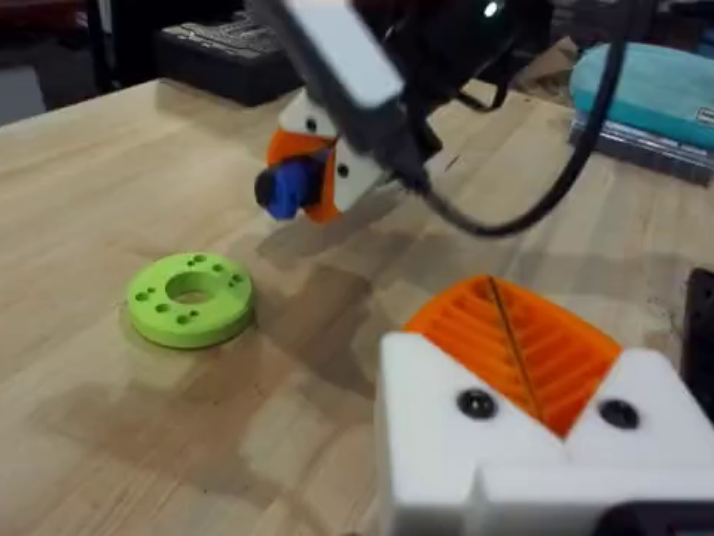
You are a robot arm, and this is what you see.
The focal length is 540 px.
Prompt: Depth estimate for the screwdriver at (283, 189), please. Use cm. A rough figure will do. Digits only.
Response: 39

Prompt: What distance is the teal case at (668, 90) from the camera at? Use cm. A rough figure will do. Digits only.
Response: 72

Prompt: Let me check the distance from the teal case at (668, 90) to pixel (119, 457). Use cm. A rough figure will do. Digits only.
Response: 77

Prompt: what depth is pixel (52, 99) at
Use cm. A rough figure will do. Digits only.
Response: 258

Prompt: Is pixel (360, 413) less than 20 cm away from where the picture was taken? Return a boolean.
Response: False

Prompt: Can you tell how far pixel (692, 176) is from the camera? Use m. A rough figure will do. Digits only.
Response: 0.71

